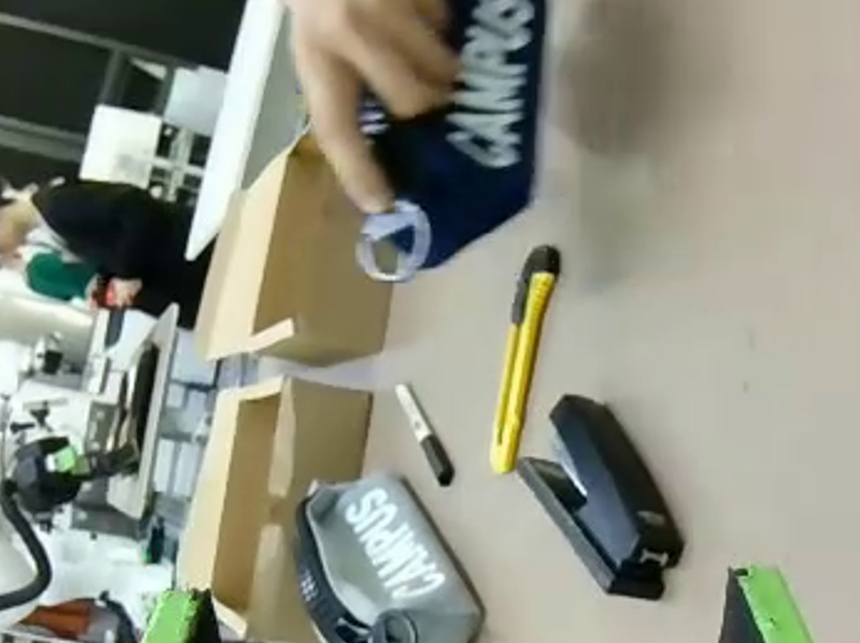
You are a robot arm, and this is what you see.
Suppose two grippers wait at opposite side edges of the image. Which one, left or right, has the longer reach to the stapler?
Left.
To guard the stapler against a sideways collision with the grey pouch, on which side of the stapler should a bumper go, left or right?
Left.
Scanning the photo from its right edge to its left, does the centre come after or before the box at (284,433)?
Before.
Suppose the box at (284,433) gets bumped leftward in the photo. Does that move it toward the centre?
No.
